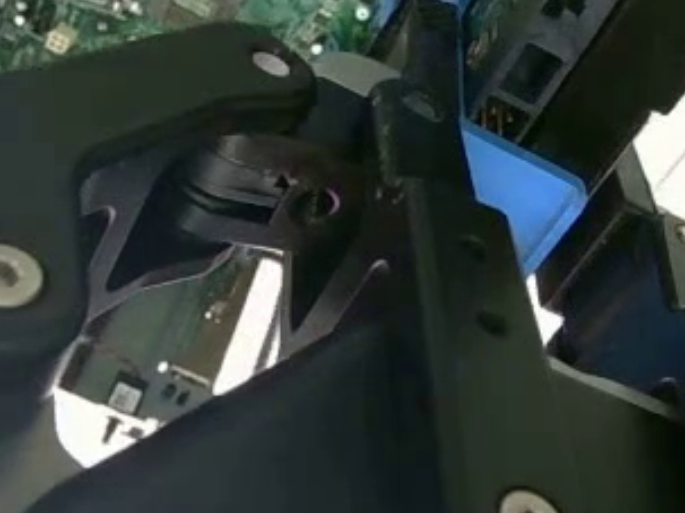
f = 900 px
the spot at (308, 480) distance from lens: 0.071 m
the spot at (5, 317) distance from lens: 0.068 m
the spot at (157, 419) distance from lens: 0.418 m
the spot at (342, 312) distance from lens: 0.100 m
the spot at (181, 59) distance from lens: 0.101 m
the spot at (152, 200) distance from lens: 0.103 m
